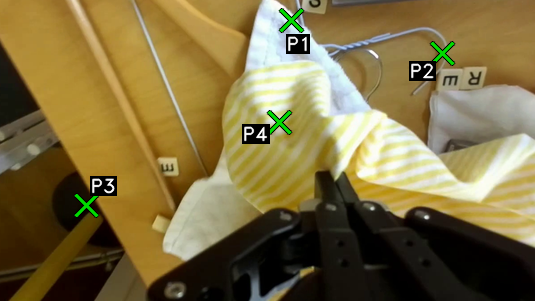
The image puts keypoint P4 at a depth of 190 mm.
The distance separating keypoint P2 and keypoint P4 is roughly 165 mm.
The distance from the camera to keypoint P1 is 247 mm.
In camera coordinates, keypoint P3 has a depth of 1212 mm.
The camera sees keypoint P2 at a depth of 262 mm.
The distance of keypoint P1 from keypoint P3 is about 1218 mm.
